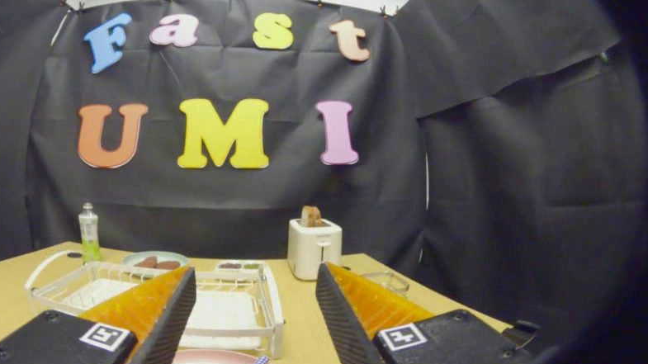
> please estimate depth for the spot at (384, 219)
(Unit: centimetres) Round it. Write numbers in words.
one hundred fourteen centimetres
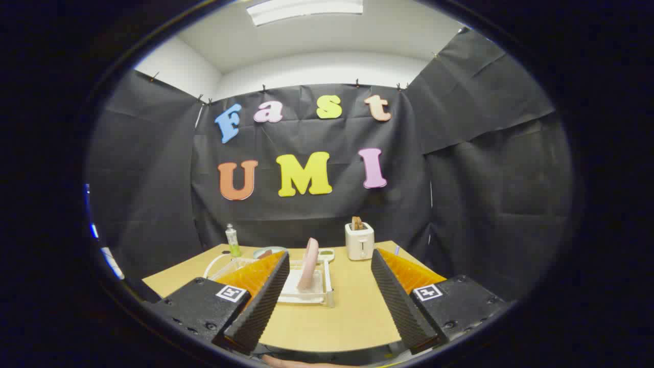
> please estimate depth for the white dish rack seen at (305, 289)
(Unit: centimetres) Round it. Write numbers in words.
forty-three centimetres
